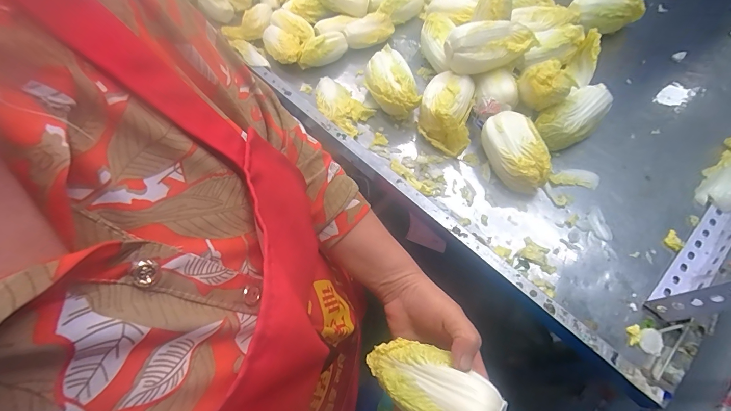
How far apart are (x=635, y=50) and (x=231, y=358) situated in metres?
0.93

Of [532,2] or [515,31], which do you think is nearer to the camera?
[515,31]

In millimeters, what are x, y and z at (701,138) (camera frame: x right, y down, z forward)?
(577, -115, 587)

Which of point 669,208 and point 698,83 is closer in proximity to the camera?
point 669,208

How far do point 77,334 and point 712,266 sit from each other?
656 millimetres

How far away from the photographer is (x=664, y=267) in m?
0.47

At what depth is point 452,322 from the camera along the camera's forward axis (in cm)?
29.1

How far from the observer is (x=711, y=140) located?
57.8 cm

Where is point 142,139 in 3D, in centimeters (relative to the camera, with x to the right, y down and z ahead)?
(-11.1, -3.3, 16.9)

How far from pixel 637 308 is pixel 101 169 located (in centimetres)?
57.5

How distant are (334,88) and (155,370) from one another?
1.905 ft

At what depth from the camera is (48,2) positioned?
0.15 metres

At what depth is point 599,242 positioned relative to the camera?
0.49 metres

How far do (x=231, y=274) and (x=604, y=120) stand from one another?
669mm

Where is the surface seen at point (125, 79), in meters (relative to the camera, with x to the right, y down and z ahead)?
(-0.116, -0.061, 0.166)

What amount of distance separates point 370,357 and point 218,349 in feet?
0.54

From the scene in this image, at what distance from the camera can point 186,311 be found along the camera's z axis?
0.568 ft

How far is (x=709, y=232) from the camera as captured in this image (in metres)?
0.49

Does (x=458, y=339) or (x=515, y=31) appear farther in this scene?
(x=515, y=31)

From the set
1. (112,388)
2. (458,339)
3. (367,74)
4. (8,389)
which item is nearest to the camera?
(8,389)

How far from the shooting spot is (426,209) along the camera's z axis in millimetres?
501

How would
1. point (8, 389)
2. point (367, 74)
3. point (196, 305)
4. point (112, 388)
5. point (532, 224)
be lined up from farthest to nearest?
1. point (367, 74)
2. point (532, 224)
3. point (196, 305)
4. point (112, 388)
5. point (8, 389)

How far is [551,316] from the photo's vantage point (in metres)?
0.43
